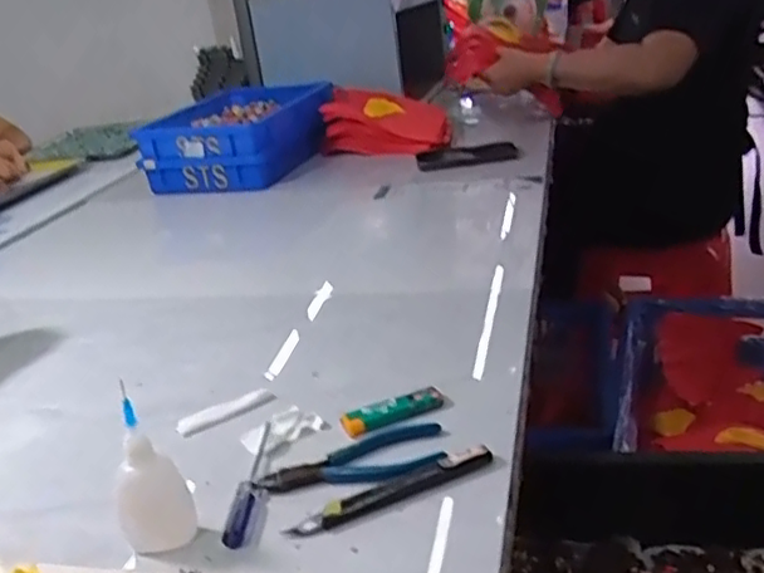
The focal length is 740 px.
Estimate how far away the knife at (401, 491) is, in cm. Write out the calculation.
Opposite edges: (283, 533), (492, 452)
Actual size parallel to the image plane ≈ 14.5 cm
Size in pixels = √((492 - 283)² + (533 - 452)²) = 224 px
Depth = focal length × actual size / size in pixels = 740 × 14.5 / 224 = 47.9 cm
